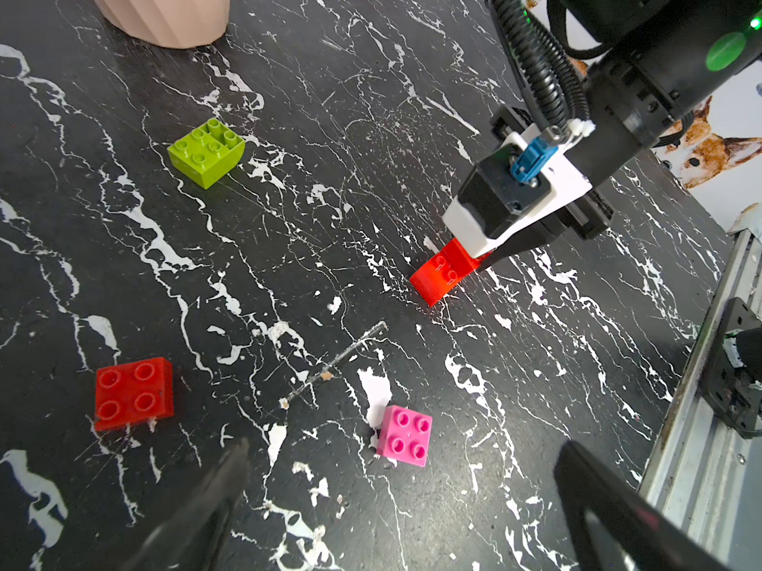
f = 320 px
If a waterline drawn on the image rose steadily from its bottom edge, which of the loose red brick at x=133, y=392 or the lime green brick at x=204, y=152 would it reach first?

the loose red brick

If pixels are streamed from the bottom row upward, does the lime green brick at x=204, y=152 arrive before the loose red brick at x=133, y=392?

no

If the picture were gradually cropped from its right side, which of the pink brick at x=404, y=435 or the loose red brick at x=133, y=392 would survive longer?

the loose red brick

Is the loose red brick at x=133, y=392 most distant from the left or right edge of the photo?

right

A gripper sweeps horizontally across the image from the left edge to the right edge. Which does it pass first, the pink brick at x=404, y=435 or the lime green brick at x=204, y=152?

the lime green brick

